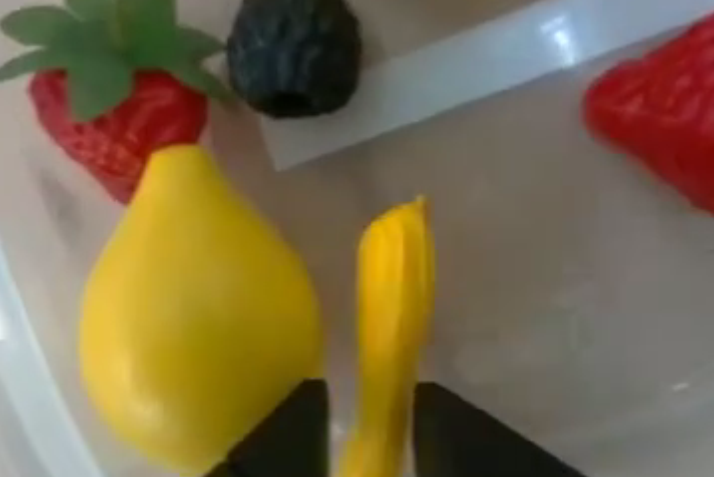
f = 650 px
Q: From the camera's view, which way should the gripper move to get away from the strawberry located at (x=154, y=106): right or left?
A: right
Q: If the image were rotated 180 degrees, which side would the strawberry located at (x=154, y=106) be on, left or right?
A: right
